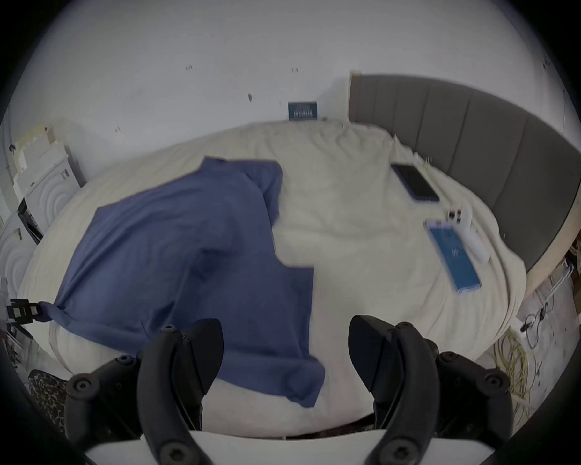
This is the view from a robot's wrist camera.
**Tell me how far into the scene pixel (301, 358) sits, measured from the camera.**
Estimated at 6.2 in.

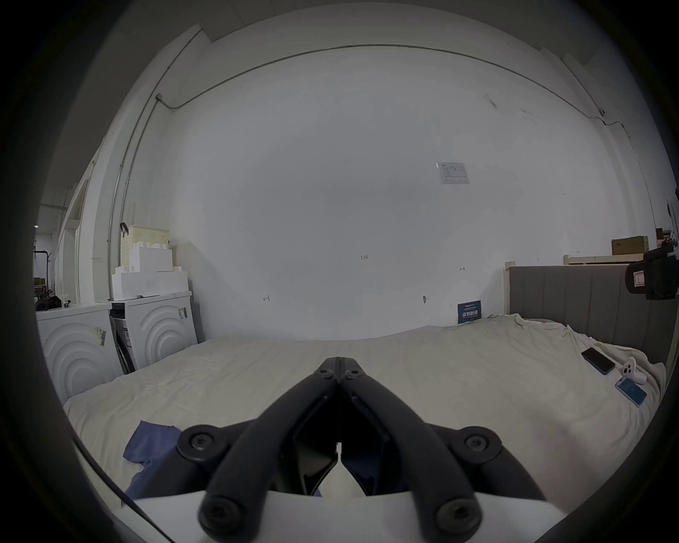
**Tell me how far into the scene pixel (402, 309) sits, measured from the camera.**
Estimated at 44.8 in.

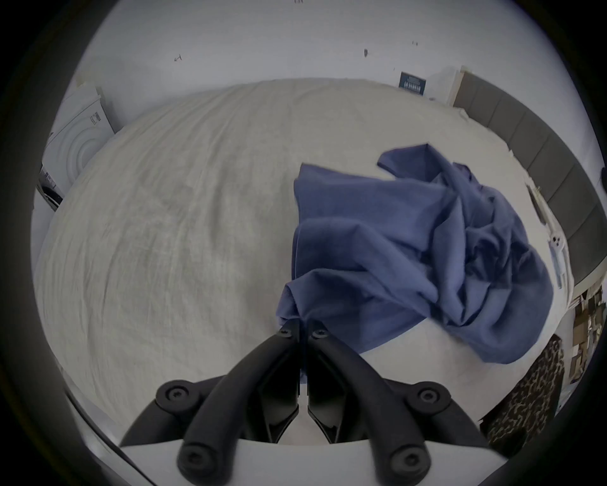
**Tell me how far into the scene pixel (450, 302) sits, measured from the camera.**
Estimated at 4.6 in.

